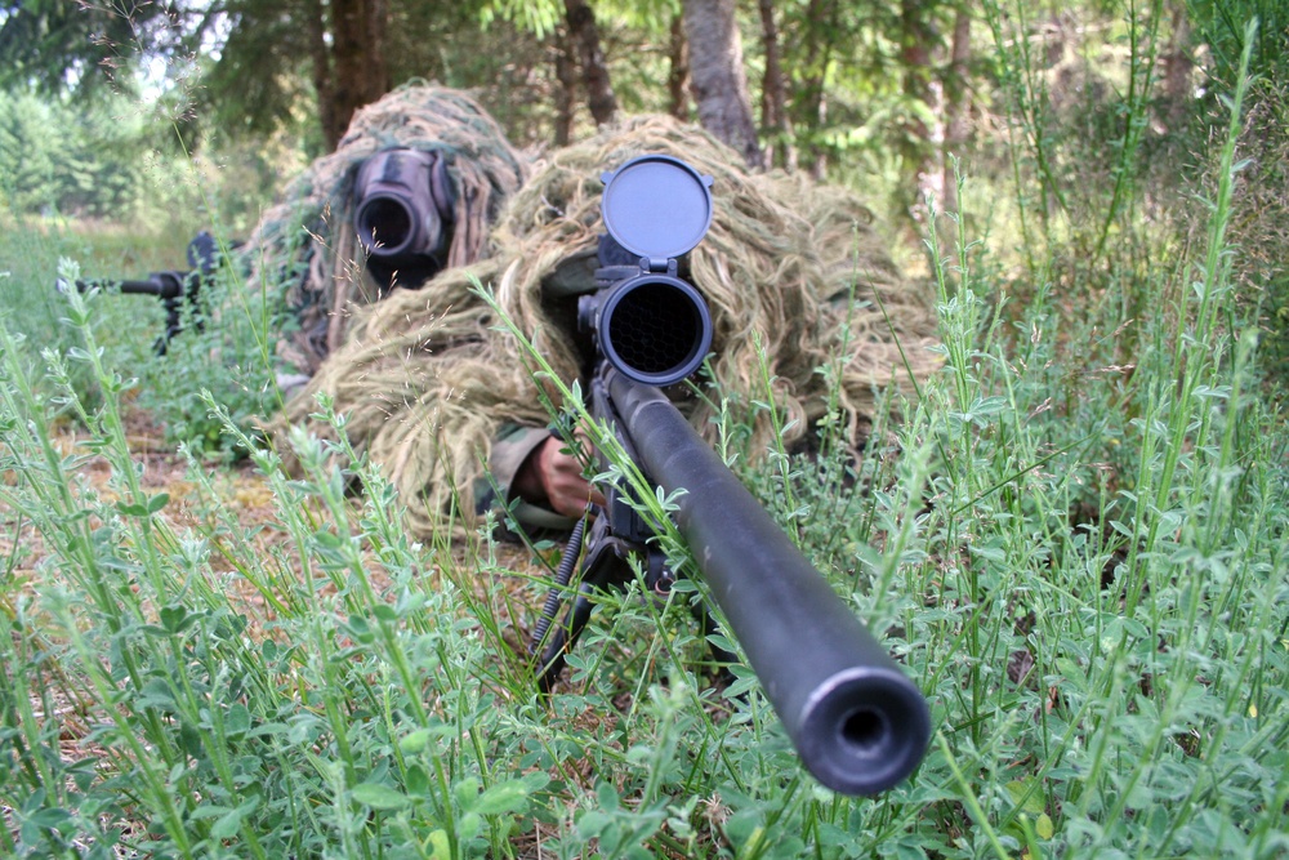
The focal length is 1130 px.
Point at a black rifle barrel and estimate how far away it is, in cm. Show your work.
Position in the image: (783, 611)
Edge pixels: (616, 371), (899, 778)
Span in the image = √((899 - 616)² + (778 - 371)²) = 496 px
Real span ≈ 17.0 cm
Depth = focal length × real span / span in the image = 1130 × 17.0 / 496 = 38.7 cm
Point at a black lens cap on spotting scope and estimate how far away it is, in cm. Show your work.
Position in the image: (656, 206)
Edge pixels: (605, 192), (710, 221)
Span in the image = √((710 - 605)² + (221 - 192)²) = 109 px
Real span ≈ 6.7 cm
Depth = focal length × real span / span in the image = 1130 × 6.7 / 109 = 69.5 cm
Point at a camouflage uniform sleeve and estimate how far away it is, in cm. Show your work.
Position in the image: (505, 477)
Edge pixels: (502, 426), (527, 530)
Span in the image = √((527 - 502)² + (530 - 426)²) = 107 px
Real span ≈ 8.7 cm
Depth = focal length × real span / span in the image = 1130 × 8.7 / 107 = 91.9 cm
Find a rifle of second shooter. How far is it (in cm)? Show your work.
Position in the image: (714, 507)
Edge pixels: (606, 177), (843, 791)
Span in the image = √((843 - 606)² + (791 - 177)²) = 658 px
Real span ≈ 27.4 cm
Depth = focal length × real span / span in the image = 1130 × 27.4 / 658 = 47.1 cm
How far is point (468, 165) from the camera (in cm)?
127.9
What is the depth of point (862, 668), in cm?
36.4
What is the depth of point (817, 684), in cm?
36.5
